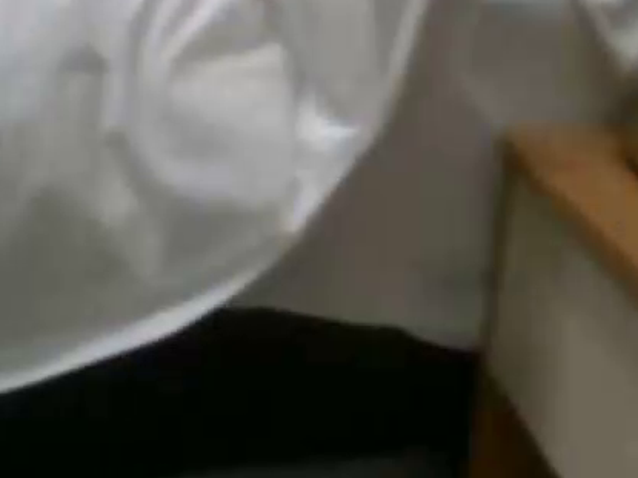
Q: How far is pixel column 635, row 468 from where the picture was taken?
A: The distance between the camera and pixel column 635, row 468 comes out to 19.4 inches.
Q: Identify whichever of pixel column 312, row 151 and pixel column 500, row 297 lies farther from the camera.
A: Comparing pixel column 312, row 151 with pixel column 500, row 297, the object at greater depth is pixel column 500, row 297.
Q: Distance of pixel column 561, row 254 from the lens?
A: Pixel column 561, row 254 sits 21.4 inches from the camera.
